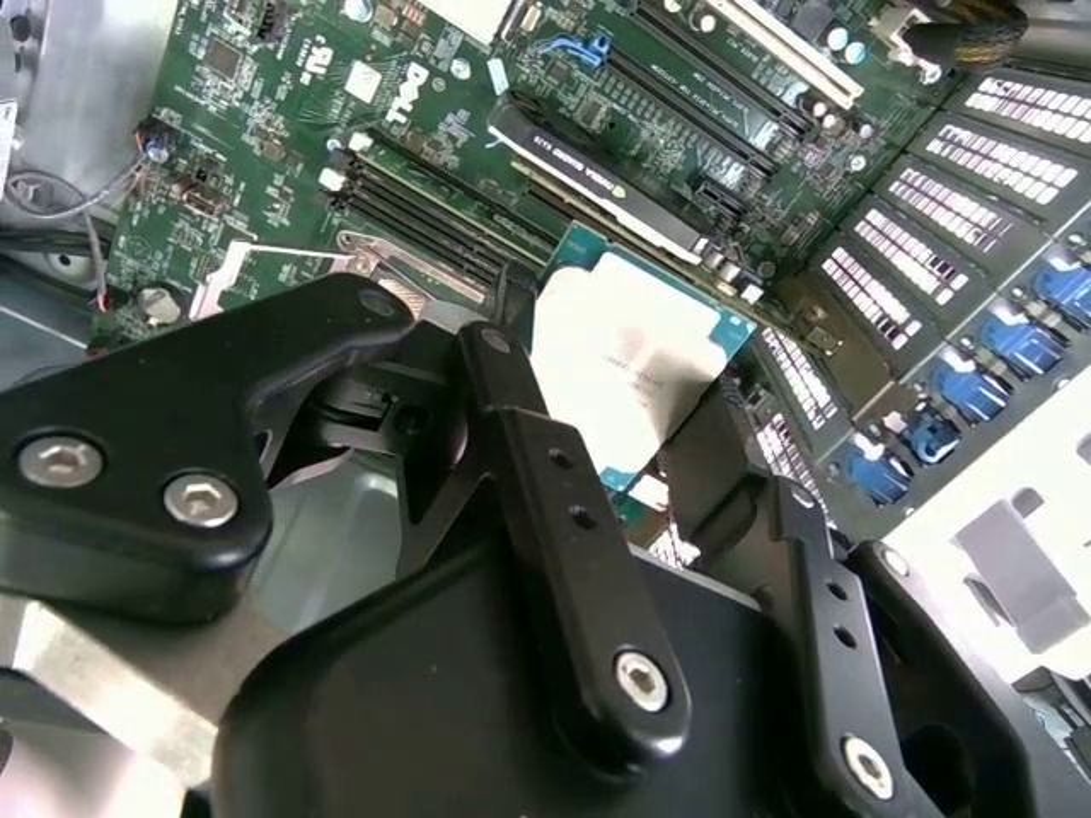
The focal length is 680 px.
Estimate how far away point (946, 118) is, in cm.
27.4
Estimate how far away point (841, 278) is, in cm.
28.6
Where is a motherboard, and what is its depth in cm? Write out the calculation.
Position in the image: (433, 140)
Edge pixels: (144, 168), (885, 168)
Size in pixels = 885 - 144 = 741 px
Real size: about 33.1 cm
Distance from the camera = focal length * real size / size in pixels = 680 * 33.1 / 741 = 30.4 cm
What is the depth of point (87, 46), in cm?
29.0
